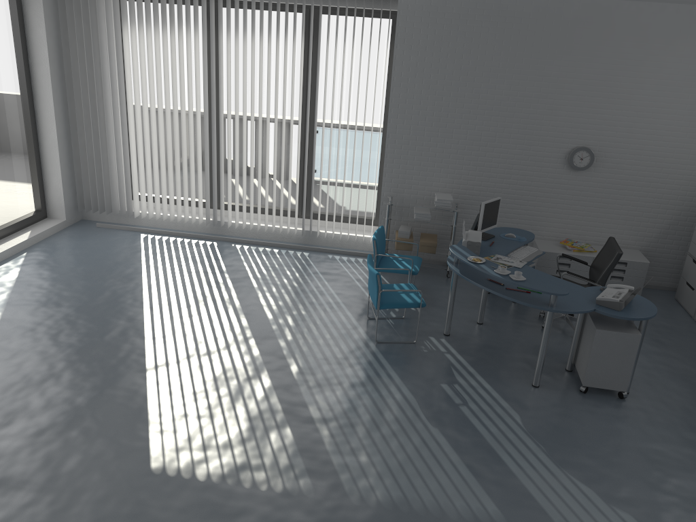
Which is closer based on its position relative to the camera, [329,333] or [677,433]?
[677,433]

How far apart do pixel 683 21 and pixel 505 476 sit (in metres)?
5.25

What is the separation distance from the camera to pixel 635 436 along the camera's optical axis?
4.57 m

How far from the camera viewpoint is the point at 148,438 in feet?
13.7

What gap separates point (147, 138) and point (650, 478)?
6688 millimetres

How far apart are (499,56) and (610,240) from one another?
7.84 feet

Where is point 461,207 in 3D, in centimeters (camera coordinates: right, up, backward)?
(140, 66, -741)

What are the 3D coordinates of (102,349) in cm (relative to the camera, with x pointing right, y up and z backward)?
(-213, -77, -523)

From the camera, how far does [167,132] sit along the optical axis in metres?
7.67

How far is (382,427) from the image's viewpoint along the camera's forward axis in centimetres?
446

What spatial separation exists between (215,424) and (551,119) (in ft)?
16.5

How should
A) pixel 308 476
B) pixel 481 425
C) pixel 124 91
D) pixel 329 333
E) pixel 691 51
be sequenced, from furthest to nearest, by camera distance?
pixel 124 91 → pixel 691 51 → pixel 329 333 → pixel 481 425 → pixel 308 476

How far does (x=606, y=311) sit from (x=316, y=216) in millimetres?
4369

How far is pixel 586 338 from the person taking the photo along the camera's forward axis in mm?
5129

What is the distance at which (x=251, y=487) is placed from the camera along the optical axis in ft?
12.5

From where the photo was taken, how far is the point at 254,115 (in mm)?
7967

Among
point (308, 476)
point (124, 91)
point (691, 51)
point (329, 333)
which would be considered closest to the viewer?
point (308, 476)

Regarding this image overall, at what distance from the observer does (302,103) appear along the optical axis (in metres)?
7.75

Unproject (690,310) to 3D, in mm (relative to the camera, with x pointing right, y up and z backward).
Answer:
(3826, -559, -6739)

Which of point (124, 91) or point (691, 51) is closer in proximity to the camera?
point (691, 51)

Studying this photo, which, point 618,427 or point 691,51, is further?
point 691,51

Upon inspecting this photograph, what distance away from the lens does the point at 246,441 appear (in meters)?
4.22

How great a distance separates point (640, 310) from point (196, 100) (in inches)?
217
